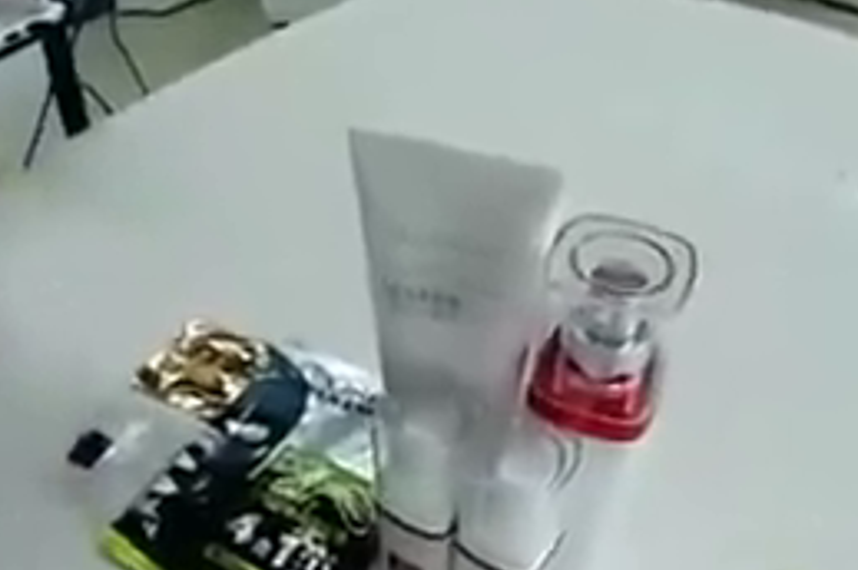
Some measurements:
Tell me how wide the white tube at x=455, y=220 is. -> about 4.9 cm
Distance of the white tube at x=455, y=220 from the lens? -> about 18.4 cm
